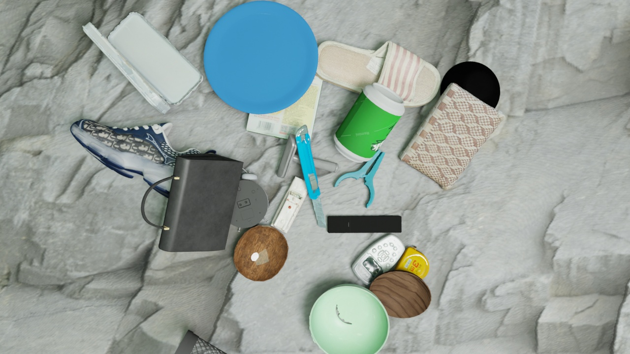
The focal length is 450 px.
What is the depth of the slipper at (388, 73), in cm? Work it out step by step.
Edges: (318, 50), (439, 86)
True span parallel to the image plane ≈ 25.1 cm
Span in pixels = √((439 − 318)² + (86 − 50)²) = 126 px
Distance = focal length × true span ÷ span in pixels = 450 × 25.1 ÷ 126 = 89.6 cm
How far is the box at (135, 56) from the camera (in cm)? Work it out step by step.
Edges: (86, 23), (168, 110)
True span parallel to the image plane ≈ 23.2 cm
Span in pixels = √((168 − 86)² + (110 − 23)²) = 120 px
Distance = focal length × true span ÷ span in pixels = 450 × 23.2 ÷ 120 = 87.0 cm
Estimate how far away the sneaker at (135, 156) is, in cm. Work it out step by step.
Edges: (84, 147), (200, 152)
True span parallel to the image plane ≈ 22.8 cm
Span in pixels = √((200 − 84)² + (152 − 147)²) = 116 px
Distance = focal length × true span ÷ span in pixels = 450 × 22.8 ÷ 116 = 88.4 cm
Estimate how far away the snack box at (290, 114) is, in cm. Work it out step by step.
Edges: (246, 128), (322, 84)
True span parallel to the image plane ≈ 17.8 cm
Span in pixels = √((322 − 246)² + (128 − 84)²) = 88 px
Distance = focal length × true span ÷ span in pixels = 450 × 17.8 ÷ 88 = 91.0 cm
